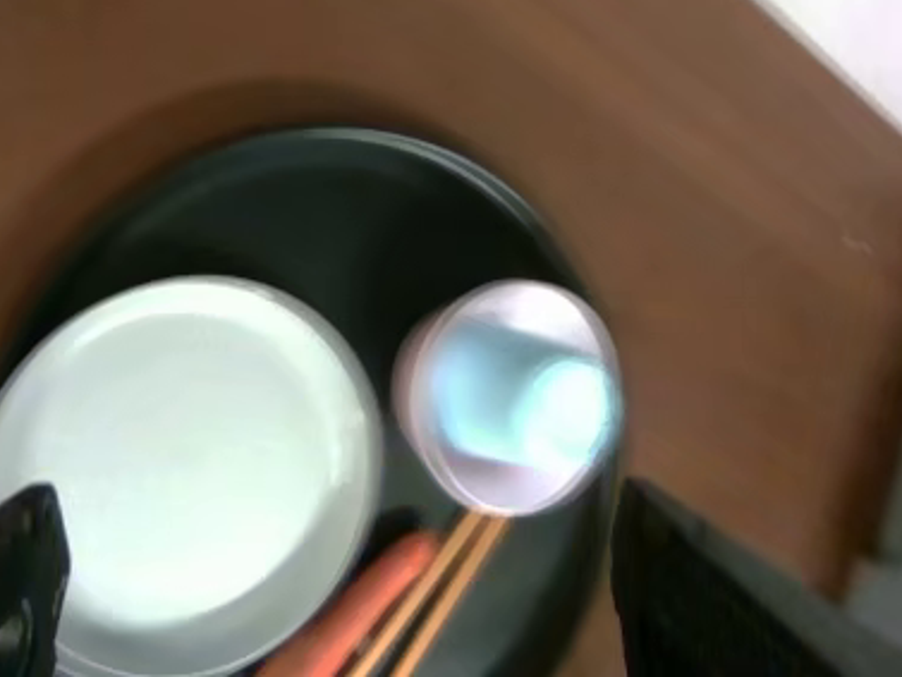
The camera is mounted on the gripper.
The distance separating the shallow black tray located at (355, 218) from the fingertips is 322 millimeters.
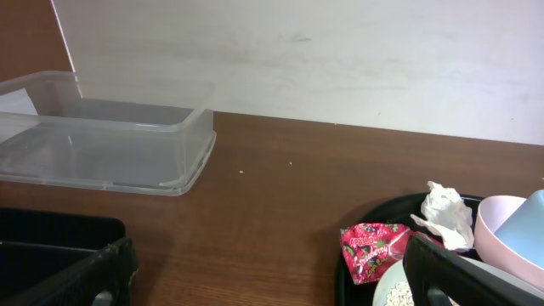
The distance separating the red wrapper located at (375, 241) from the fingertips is 241 millimeters.
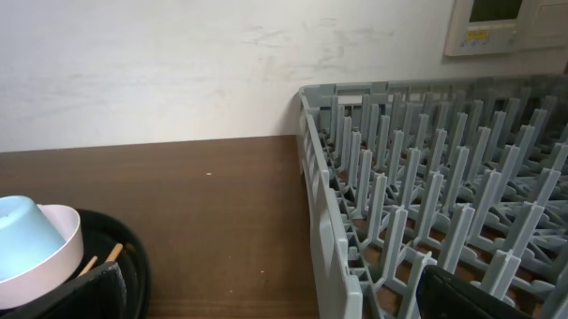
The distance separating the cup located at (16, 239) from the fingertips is 304 millimeters.
